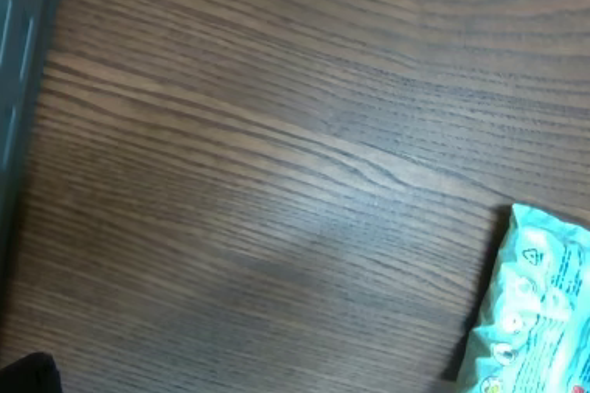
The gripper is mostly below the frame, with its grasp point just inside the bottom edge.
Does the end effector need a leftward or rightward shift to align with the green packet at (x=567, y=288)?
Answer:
Right!
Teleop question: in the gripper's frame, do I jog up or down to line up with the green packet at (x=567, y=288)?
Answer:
Shift down.
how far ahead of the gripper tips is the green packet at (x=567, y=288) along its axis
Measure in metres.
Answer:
About 0.135 metres, forward only.
